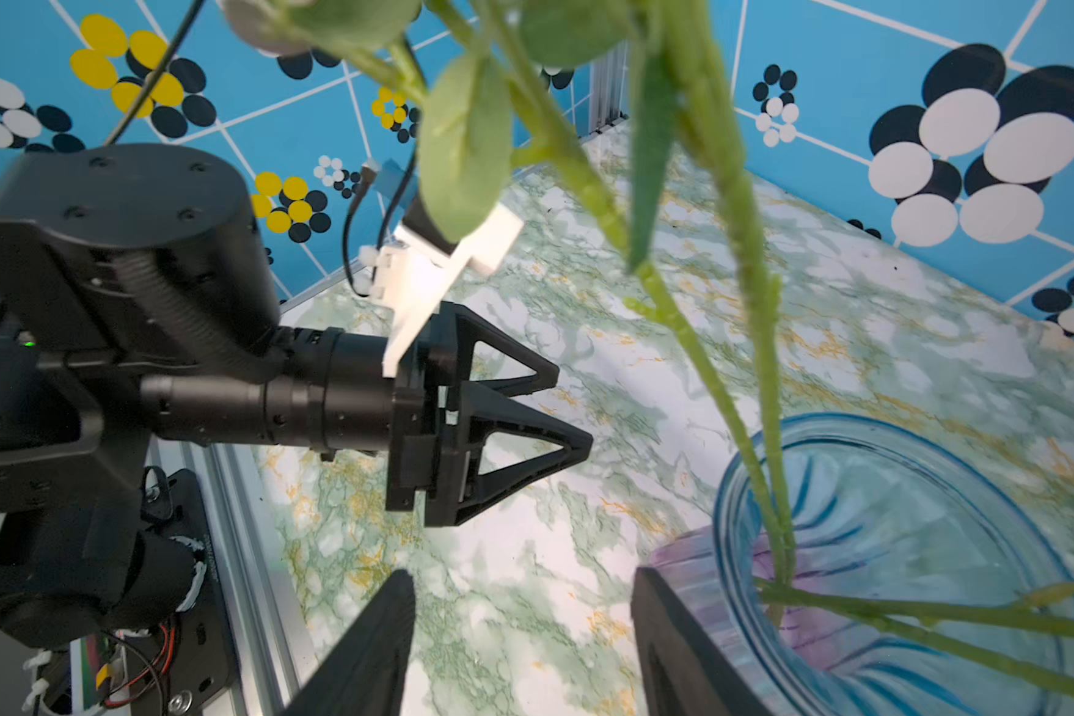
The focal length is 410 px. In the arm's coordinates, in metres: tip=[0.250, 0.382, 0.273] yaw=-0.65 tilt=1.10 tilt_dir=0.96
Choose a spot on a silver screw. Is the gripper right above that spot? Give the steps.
Silver screw: pixel (181, 701)
Where the gripper would land: (538, 656)
Gap right in the picture ≈ -0.264 m
Gap up in the picture ≈ -0.028 m
Picture right, in the arm's axes = (cos(yaw), sin(yaw)) = (cos(-0.65), sin(-0.65)) = (0.796, -0.605)
Picture up, in the arm's axes = (-sin(yaw), cos(yaw)) = (0.605, 0.796)
Move = gap right × picture right + gap up × picture up = -0.264 × (0.796, -0.605) + (-0.028) × (0.605, 0.796) = (-0.227, 0.137) m
New position = tip + move = (0.250, 0.382) + (-0.227, 0.137) = (0.023, 0.519) m
Length of the move = √((-0.227)² + 0.137²) = 0.265 m
Lined up (within 0.02 m)? 0.265 ≥ 0.02, so no
